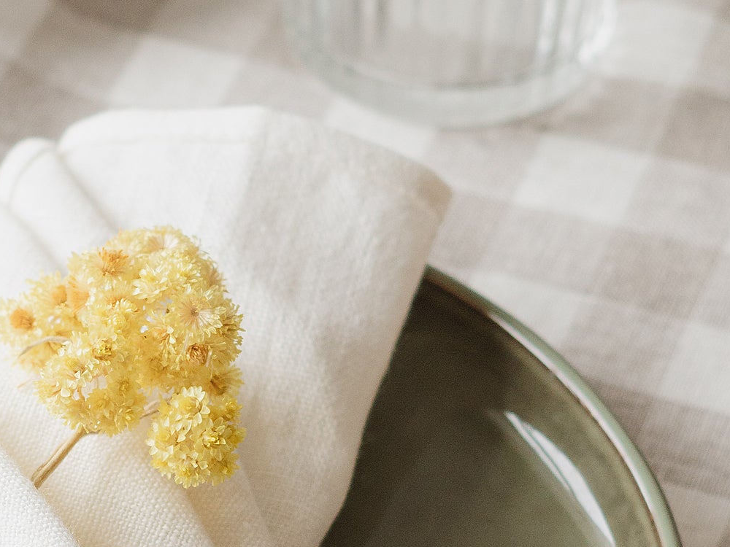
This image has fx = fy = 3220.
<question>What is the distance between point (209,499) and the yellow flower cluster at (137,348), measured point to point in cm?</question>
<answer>2.7</answer>
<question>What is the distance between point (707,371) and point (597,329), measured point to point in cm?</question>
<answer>2.2</answer>
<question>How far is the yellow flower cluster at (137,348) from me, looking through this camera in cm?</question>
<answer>50.1</answer>
